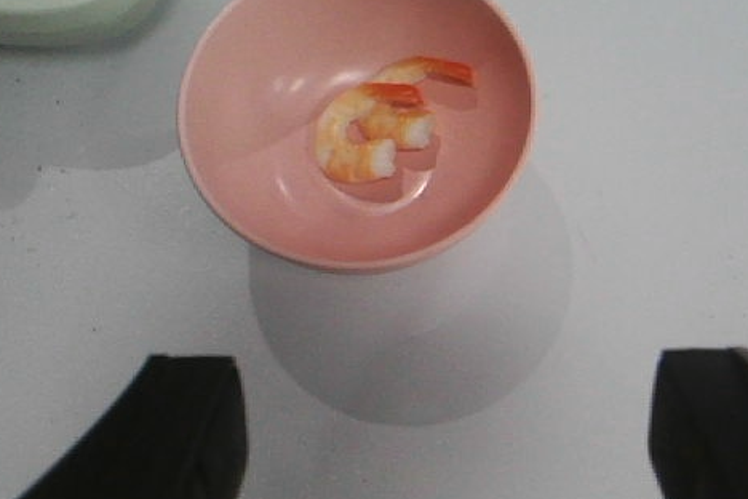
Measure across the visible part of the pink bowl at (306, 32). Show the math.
Real span ~ 13.2 cm
Opposite edges: (197, 47), (516, 174)
Span in pixels = sqrt((516 - 197)**2 + (174 - 47)**2) = 343 px
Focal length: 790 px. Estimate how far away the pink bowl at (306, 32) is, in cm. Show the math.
Depth = focal length * real span / span in pixels = 790 * 13.2 / 343 = 30.4 cm
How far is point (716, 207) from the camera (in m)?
0.34
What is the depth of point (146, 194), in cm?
34.4
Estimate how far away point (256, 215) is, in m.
0.30
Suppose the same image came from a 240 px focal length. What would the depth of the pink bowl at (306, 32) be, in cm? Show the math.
Depth = focal length * real span / span in pixels = 240 * 13.2 / 343 = 9.2 cm
